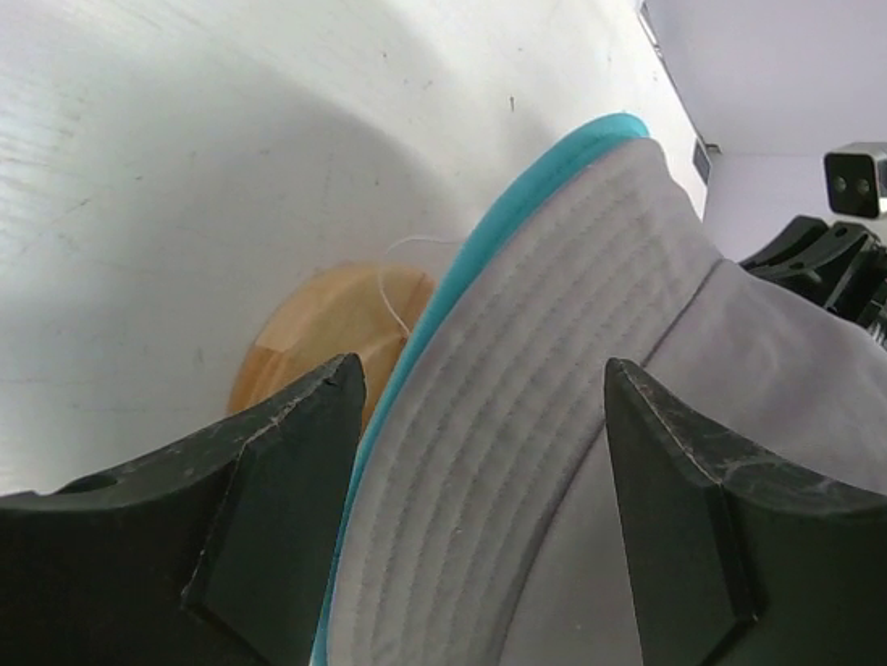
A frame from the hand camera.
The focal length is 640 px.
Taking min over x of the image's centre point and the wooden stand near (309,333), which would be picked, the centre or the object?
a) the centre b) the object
b

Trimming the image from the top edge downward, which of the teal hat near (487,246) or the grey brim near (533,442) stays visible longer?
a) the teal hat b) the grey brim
b

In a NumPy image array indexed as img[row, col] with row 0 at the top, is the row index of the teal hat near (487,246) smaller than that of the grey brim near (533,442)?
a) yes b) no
a

